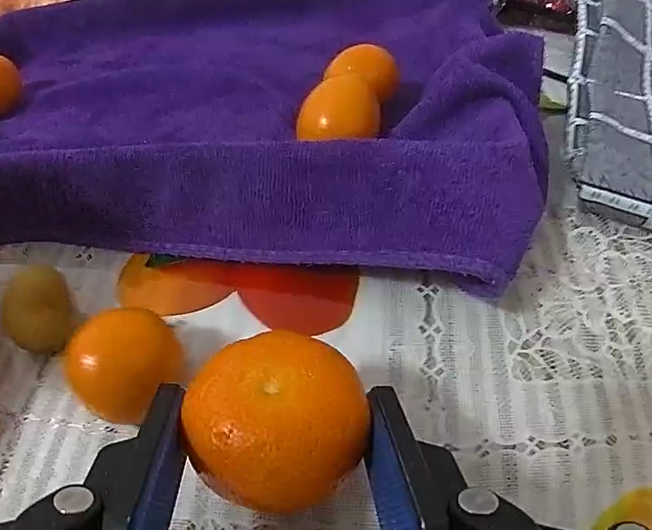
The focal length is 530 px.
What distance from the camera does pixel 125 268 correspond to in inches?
7.13

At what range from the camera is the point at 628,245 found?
177 mm

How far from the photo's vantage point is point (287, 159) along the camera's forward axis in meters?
0.16

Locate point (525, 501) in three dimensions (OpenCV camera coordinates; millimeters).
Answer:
(52, 60, 121)

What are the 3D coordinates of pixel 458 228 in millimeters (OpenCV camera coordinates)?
(38, -10, 150)

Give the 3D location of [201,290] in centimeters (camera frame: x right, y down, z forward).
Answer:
(-4.1, 0.9, 17.2)

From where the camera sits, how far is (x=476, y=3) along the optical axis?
0.27m

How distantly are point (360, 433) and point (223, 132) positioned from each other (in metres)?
0.17

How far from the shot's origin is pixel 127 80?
0.27 metres

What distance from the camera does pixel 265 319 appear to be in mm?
164

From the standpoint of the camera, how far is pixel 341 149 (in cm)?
16.0

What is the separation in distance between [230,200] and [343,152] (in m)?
0.04

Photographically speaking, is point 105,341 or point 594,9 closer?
point 105,341

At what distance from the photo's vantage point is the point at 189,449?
103mm

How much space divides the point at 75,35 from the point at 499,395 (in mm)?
356

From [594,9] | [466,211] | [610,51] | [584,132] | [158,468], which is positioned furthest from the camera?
[594,9]

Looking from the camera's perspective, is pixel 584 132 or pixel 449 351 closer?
pixel 449 351

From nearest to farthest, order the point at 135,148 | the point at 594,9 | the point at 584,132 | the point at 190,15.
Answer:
the point at 135,148 → the point at 584,132 → the point at 594,9 → the point at 190,15

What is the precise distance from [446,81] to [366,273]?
84 millimetres

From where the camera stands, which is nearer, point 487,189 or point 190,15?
point 487,189

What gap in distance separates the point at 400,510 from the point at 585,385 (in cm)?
8.8

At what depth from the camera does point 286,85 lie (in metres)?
0.26

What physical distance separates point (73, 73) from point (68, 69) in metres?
0.01
